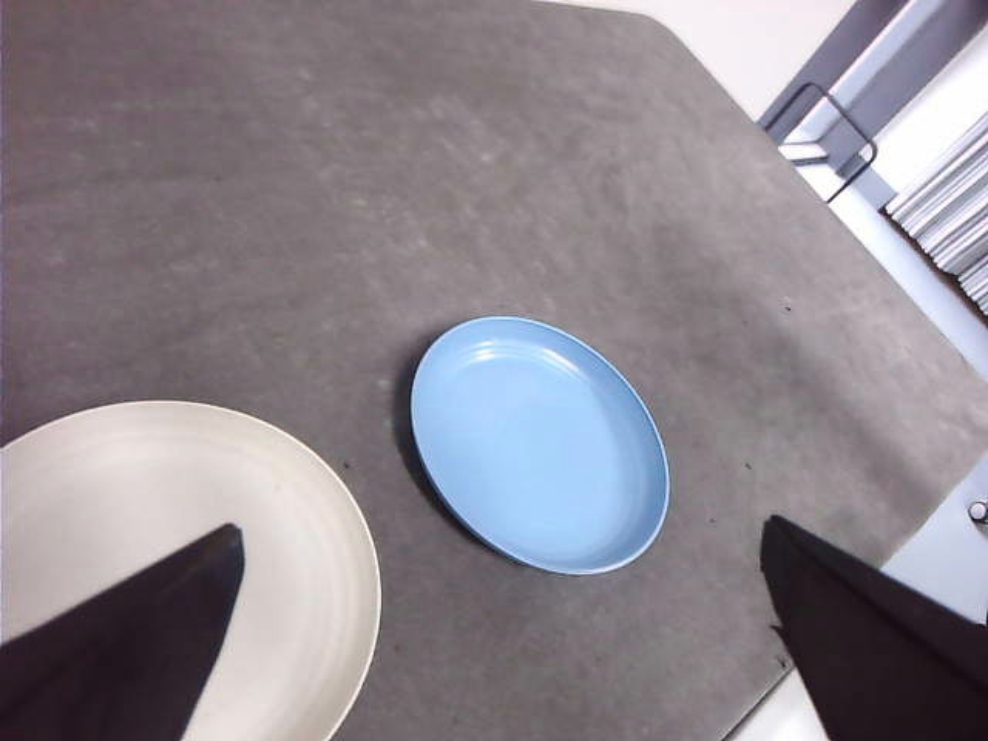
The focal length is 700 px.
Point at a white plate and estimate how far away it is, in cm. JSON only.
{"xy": [111, 487], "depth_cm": 36.3}
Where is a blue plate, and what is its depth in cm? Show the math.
Position in the image: (541, 446)
Edge pixels: (435, 342), (642, 550)
Size in the image = √((642 - 435)² + (550 - 342)²) = 293 px
Physical size ≈ 19.7 cm
Depth = focal length · physical size / size in the image = 700 · 19.7 / 293 = 47.1 cm
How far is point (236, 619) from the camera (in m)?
0.353
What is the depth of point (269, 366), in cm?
44.4
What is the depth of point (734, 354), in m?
0.685
